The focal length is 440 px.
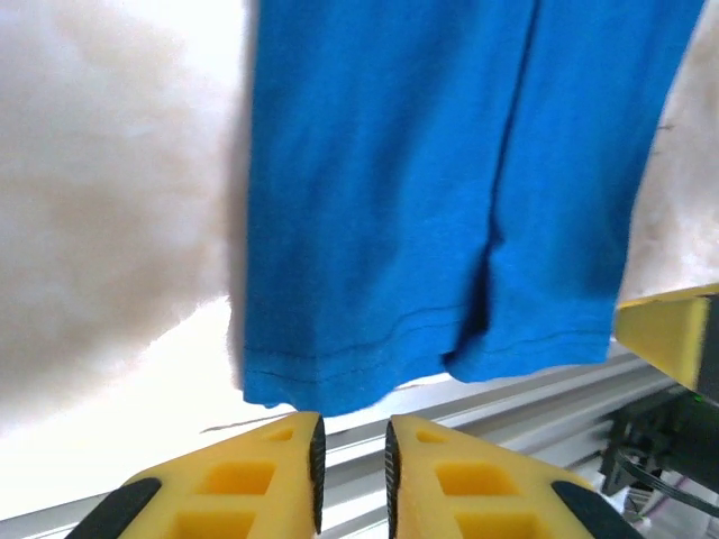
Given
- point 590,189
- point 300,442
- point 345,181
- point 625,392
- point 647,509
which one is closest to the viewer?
point 300,442

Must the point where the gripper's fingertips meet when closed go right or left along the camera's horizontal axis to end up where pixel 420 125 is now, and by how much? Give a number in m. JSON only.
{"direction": "right", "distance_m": 0.020}

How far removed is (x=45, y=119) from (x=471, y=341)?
147mm

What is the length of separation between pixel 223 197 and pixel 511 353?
13.3 centimetres

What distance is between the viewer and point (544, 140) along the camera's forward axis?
0.174 meters

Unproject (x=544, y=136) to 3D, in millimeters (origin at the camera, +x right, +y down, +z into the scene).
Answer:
(76, -54, 173)

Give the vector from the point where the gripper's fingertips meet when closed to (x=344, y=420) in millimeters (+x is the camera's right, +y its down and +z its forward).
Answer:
(-4, 20, 68)

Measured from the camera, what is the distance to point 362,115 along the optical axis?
0.411ft

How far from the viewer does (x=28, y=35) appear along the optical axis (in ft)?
0.281

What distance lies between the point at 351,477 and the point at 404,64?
14.9cm

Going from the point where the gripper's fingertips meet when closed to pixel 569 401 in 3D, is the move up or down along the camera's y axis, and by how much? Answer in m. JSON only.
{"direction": "down", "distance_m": 0.043}

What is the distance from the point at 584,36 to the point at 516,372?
141 mm

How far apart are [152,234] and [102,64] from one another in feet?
0.125

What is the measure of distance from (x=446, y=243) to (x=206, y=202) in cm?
8.3

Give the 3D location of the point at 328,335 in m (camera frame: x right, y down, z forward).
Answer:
(-0.007, 0.019, 0.134)

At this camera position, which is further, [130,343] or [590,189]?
[590,189]

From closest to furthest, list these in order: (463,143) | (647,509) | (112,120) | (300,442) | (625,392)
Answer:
1. (300,442)
2. (112,120)
3. (463,143)
4. (625,392)
5. (647,509)

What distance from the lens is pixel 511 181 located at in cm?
16.7

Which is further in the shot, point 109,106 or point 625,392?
point 625,392

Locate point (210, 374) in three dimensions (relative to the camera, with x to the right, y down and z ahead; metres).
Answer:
(-0.041, 0.029, 0.127)

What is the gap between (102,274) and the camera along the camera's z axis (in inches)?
4.11

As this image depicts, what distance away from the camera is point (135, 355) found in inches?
4.48

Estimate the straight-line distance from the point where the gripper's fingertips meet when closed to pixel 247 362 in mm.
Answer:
48

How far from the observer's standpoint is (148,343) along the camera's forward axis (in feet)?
0.376

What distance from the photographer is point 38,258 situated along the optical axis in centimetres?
9.6

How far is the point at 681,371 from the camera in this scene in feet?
0.539

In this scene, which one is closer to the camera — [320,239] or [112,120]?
[112,120]
